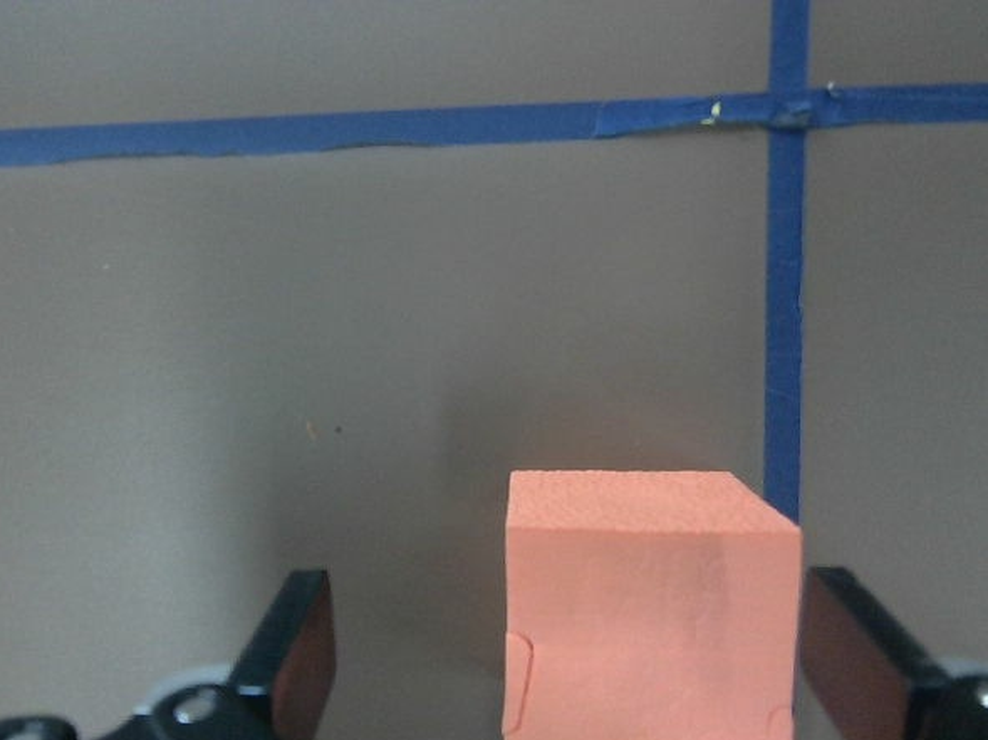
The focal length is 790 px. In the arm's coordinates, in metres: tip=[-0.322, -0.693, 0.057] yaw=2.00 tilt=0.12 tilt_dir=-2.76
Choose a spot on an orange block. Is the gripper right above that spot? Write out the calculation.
Orange block: at (653, 583)
Where the gripper would land: (564, 590)
Gap right in the picture ≈ 0.018 m
Gap up in the picture ≈ 0.002 m
Picture right, in the arm's axes = (cos(yaw), sin(yaw)) = (cos(2.00), sin(2.00)) = (-0.416, 0.909)
Picture up, in the arm's axes = (-sin(yaw), cos(yaw)) = (-0.909, -0.416)
Move = gap right × picture right + gap up × picture up = 0.018 × (-0.416, 0.909) + 0.002 × (-0.909, -0.416) = (-0.009, 0.016) m
Goal = tip + move = (-0.322, -0.693) + (-0.009, 0.016) = (-0.331, -0.677) m
Length of the move = √((-0.009)² + 0.016²) = 0.018 m
Lined up (within 0.02 m)? 0.018 < 0.02, so yes
